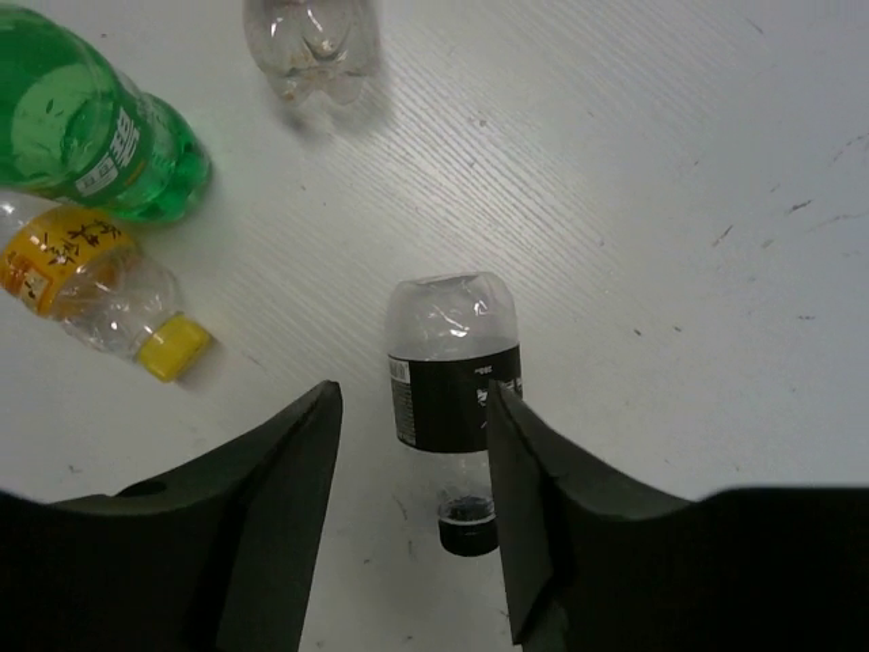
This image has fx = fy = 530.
Q: To widen the gap between the yellow-capped bottle at 95,285 and the black-capped bottle at 451,360 by nudging only the black-capped bottle at 451,360, which side of the black-capped bottle at 451,360 do you touch, left or right, in the camera's view?
A. left
B. right
A: A. left
Q: In this photo, which way should my eyes move to go from the black-capped bottle at 451,360 to the yellow-capped bottle at 95,285, left or right?
A. right
B. left
A: B. left
